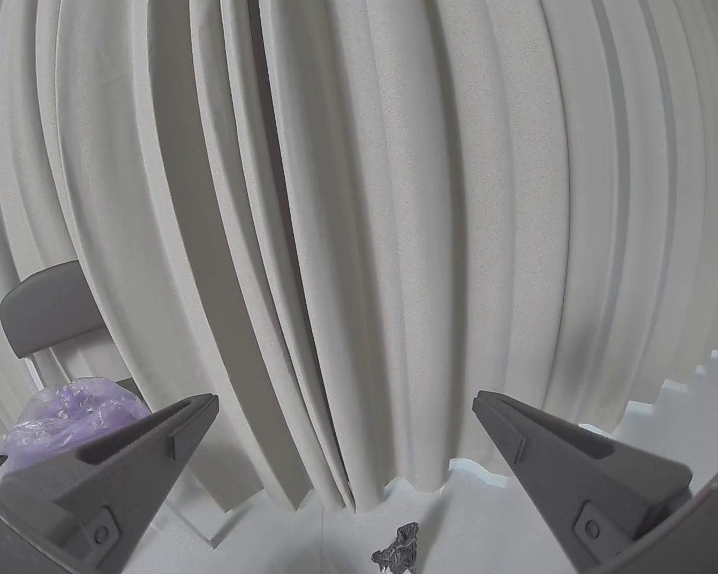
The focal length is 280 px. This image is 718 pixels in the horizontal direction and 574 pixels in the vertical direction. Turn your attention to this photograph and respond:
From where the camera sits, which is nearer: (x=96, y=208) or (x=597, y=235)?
(x=96, y=208)

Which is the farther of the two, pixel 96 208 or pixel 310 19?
pixel 96 208

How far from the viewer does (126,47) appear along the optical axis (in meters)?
0.304

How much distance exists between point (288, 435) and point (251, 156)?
2.061ft

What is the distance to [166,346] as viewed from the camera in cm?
50.8

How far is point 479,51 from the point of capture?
0.337m

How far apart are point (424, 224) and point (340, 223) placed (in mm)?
131

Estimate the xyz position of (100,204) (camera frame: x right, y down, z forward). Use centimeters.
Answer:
(-46.9, -13.9, 36.9)

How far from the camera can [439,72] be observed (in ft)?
1.173

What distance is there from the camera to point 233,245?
0.388 m

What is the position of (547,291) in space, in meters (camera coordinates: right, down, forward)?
(0.345, 0.014, 0.455)

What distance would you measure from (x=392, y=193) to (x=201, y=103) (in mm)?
315

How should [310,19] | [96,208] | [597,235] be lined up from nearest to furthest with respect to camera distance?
[310,19] < [96,208] < [597,235]

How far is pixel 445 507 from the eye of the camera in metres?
0.661

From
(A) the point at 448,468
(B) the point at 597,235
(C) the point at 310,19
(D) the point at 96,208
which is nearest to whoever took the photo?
(C) the point at 310,19

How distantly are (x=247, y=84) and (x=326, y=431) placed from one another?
615 millimetres

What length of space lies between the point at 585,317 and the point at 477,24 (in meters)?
0.595

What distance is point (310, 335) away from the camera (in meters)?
0.463

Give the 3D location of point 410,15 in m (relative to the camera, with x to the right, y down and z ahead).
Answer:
(0.084, -0.400, 0.297)

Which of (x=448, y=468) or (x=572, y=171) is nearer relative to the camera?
(x=572, y=171)

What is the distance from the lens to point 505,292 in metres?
0.498

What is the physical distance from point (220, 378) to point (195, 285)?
0.206m

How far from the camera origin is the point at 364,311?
1.715ft
